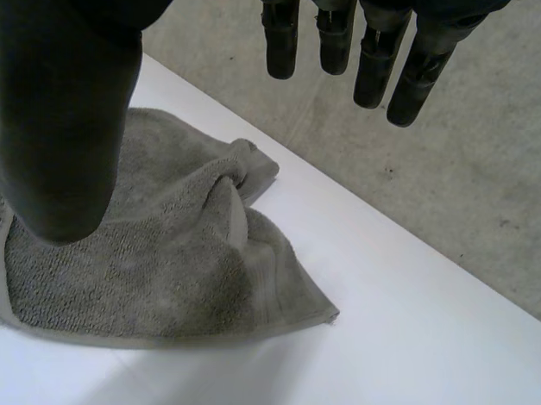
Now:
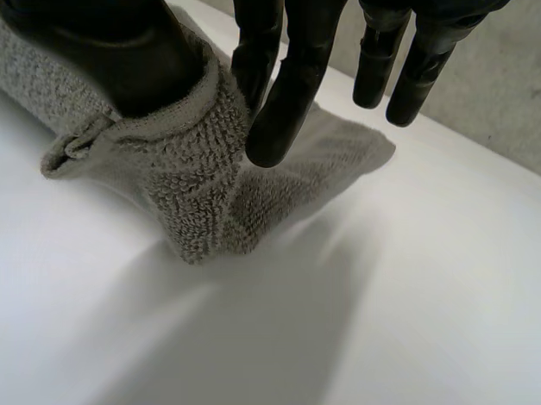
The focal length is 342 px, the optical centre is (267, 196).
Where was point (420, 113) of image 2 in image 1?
[397, 223]
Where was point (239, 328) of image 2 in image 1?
out of view
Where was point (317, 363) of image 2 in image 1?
out of view
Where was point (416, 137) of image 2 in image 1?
[392, 255]
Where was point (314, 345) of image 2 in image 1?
out of view
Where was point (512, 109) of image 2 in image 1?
[483, 233]
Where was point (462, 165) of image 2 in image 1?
[434, 288]
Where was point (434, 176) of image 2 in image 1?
[407, 304]
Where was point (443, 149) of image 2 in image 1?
[417, 270]
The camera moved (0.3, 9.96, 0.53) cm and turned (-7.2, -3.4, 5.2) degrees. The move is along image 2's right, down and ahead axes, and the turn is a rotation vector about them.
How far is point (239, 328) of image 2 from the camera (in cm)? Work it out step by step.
Same point in image 1: out of view, so can't triangulate
Depth ≈ 25.0 cm
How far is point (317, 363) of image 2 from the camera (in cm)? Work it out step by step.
Same point in image 1: out of view, so can't triangulate
Depth ≈ 24.8 cm
